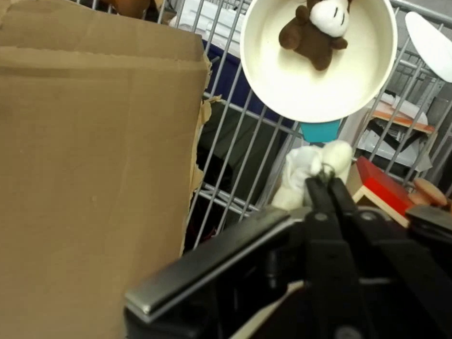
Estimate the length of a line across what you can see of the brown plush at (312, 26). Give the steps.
Real size: about 5.2 cm
Edges: (295, 14), (344, 48)
Size in pixels = sqrt((344 - 295)^2 + (48 - 14)^2) = 60 px
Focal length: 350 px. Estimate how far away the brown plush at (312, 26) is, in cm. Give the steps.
Depth = focal length * real size / size in pixels = 350 * 5.2 / 60 = 30.3 cm
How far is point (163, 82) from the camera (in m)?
0.31
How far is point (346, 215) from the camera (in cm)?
13.4
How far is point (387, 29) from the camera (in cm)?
28.0
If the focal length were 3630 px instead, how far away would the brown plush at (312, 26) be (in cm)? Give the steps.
Depth = focal length * real size / size in pixels = 3630 * 5.2 / 60 = 314.6 cm
